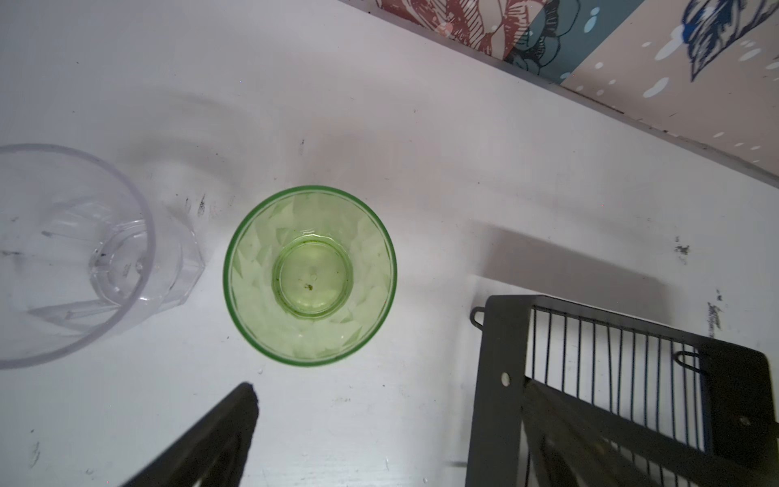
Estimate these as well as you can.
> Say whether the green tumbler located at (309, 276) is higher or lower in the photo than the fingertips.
Higher.
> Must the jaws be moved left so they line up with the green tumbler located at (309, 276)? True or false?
True.
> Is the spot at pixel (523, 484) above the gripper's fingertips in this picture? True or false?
False.
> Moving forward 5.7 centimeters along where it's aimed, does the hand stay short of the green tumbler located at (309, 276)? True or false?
True.
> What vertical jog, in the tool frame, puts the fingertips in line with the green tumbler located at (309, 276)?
3.7 centimeters down.
